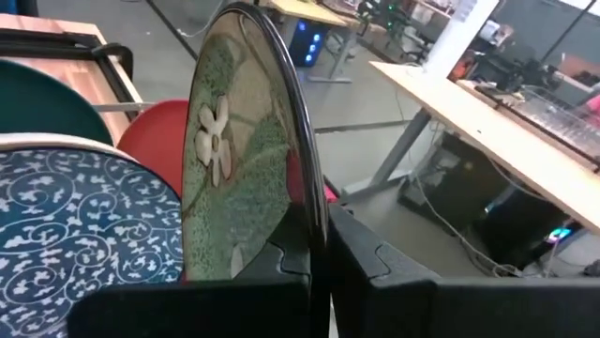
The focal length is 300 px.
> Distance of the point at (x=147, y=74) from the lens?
228.9 centimeters
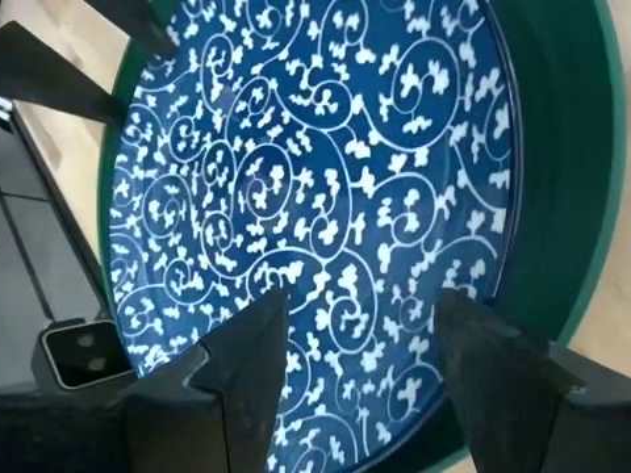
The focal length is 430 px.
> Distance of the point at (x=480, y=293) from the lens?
11.3 centimeters
